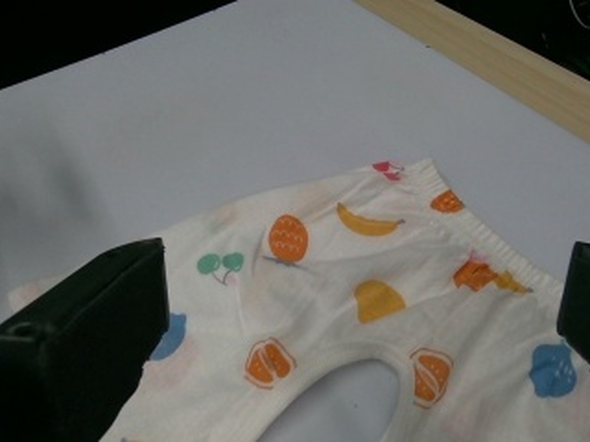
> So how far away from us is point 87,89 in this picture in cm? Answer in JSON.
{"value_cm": 37.9}
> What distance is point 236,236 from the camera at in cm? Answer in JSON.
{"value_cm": 26.1}
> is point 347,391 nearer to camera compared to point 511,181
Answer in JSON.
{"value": true}
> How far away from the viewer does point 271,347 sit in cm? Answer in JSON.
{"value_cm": 20.8}
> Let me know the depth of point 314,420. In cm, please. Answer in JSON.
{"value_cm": 19.3}
